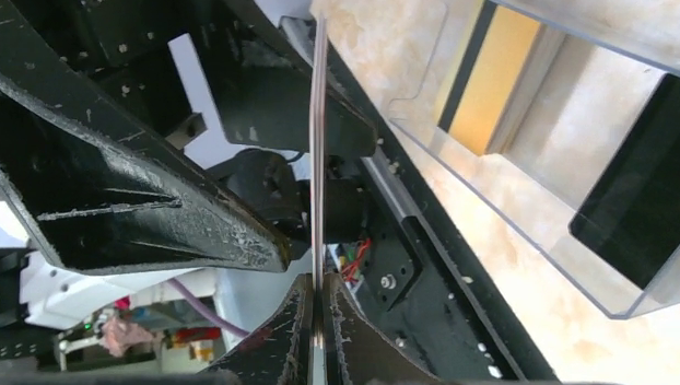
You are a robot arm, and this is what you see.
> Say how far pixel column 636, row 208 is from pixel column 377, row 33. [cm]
29.8 cm
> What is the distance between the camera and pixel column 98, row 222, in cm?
15.4 cm
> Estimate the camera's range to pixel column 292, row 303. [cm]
11.3 cm
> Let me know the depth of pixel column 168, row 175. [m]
0.130 m
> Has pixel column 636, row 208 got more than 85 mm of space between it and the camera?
yes
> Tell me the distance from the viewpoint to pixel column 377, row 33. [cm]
44.7 cm
